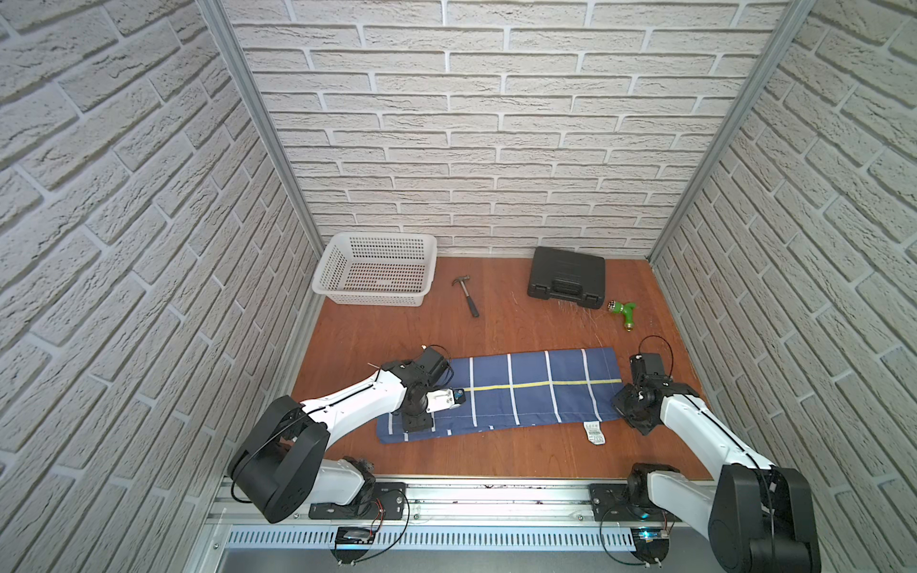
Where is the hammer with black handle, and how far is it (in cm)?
(462, 280), 115.0 cm
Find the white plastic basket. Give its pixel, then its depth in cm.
(364, 268), 119.0 cm
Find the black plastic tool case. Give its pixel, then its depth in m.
(558, 275), 1.114 m
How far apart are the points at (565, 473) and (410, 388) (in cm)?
44.9
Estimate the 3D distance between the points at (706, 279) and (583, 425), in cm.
55.6
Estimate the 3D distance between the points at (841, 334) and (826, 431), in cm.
19.2
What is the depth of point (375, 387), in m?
0.568
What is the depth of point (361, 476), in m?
0.639
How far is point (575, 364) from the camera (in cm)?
95.5
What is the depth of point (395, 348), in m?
1.000
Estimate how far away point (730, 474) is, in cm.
42.6
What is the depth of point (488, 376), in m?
0.941
